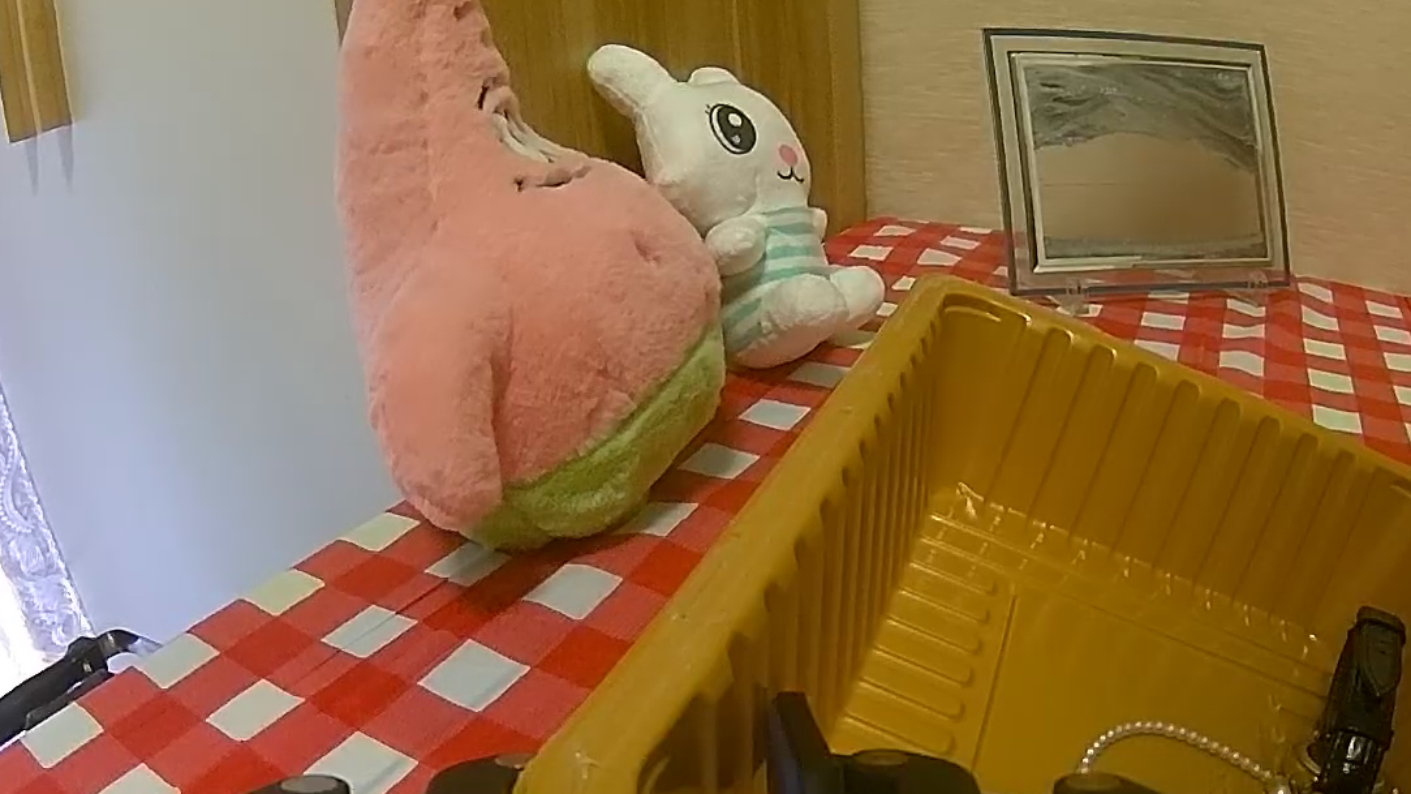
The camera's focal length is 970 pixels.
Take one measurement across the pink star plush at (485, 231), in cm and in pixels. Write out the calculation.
Actual size ≈ 12.8 cm
Edges: (347, 251), (675, 205)
Size in pixels = sqrt((675 - 347)^2 + (251 - 205)^2) = 331 px
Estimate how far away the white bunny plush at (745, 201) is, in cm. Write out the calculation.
Actual size ≈ 16.2 cm
Edges: (682, 74), (819, 347)
Size in pixels = sqrt((819 - 682)^2 + (347 - 74)^2) = 305 px
Distance from the camera = focal length * actual size / size in pixels = 970 * 16.2 / 305 = 51.5 cm
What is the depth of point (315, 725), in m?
0.289
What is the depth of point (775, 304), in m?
0.479
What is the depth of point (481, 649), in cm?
32.6
